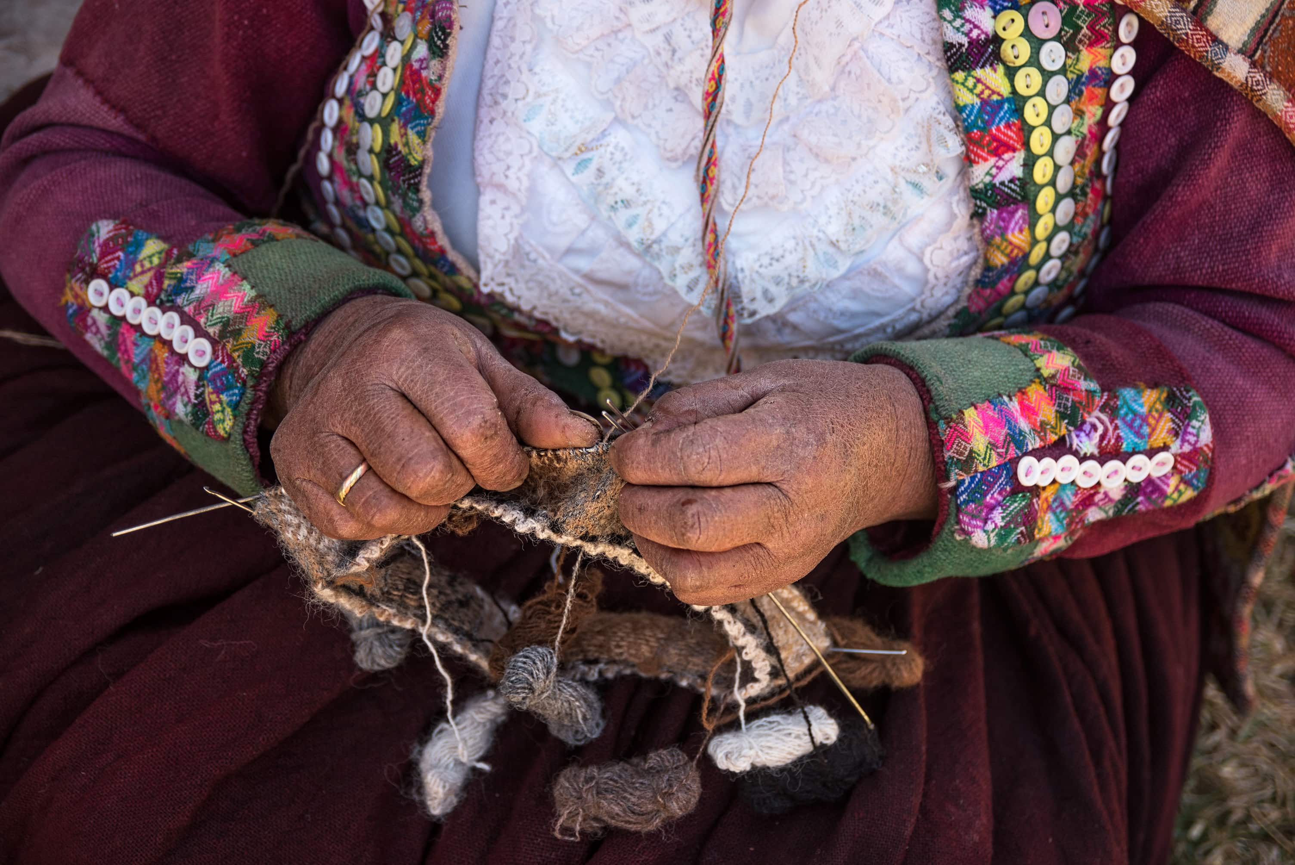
Longest visible extent of the brown wool yarn @ [626, 794]?
A. 14.4 centimetres B. 8.0 centimetres C. 4.5 centimetres D. 2.5 centimetres

C

Could you tell me the width of the brown wool yarn @ [626, 794]?
A. 2.2 centimetres B. 0.3 centimetres C. 1.1 centimetres D. 0.6 centimetres

A

Need the cream wool yarn @ [773, 739]'s length.
A. 13.3 centimetres B. 4.1 centimetres C. 2.3 centimetres D. 7.4 centimetres

B

How wide should I open the fingers to get around the cream wool yarn @ [773, 739]?

1.7 centimetres.

Next, the distance between the brown wool yarn @ [626, 794] and the metal knitting needle @ [181, 515].
A. 16.5 centimetres B. 9.9 centimetres

A

Tell me the distance from the viewpoint to the brown wool yarn @ [626, 794].
A. 22.7 centimetres B. 35.3 centimetres

B

